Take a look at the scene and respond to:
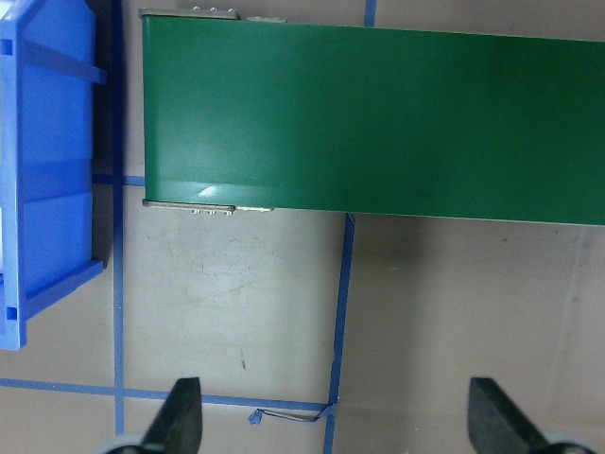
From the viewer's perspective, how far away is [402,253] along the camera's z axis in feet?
1.502

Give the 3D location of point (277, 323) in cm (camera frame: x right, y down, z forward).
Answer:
(-3.0, 10.2, 47.4)

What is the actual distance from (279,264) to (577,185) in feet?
0.930

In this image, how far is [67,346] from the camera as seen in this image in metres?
0.483

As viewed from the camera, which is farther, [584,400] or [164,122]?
[584,400]

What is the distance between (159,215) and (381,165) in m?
0.233

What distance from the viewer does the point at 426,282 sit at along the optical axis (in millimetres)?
463

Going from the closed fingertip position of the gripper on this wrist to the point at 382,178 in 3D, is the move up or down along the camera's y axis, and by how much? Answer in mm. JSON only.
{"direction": "up", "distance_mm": 101}

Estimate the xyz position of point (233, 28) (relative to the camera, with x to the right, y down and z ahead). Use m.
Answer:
(-0.058, -0.161, 0.353)

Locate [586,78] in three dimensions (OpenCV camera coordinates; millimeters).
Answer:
(231, -124, 358)

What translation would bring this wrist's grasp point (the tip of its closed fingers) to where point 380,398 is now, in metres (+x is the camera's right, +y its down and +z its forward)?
(0.072, 0.132, 0.329)

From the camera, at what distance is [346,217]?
45.1cm

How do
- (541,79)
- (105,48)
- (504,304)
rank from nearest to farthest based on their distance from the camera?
(541,79) → (105,48) → (504,304)

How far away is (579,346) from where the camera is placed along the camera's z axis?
0.475 m

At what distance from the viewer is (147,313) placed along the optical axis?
1.555 ft

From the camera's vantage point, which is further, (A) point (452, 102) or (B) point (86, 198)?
(B) point (86, 198)

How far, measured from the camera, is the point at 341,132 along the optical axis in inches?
14.50

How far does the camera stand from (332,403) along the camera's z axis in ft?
1.611

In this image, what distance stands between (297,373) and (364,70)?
0.321 m

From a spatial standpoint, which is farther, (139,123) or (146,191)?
(139,123)

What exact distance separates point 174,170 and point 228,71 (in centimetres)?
9.4

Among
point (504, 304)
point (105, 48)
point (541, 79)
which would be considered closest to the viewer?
point (541, 79)

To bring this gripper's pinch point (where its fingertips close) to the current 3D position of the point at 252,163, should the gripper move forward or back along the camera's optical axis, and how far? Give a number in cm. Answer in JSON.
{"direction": "forward", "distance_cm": 21.3}

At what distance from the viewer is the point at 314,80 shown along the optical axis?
361mm

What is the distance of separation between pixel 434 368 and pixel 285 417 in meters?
0.175

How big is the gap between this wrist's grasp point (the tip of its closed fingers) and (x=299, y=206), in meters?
0.233

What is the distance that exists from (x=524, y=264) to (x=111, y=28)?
47.5cm
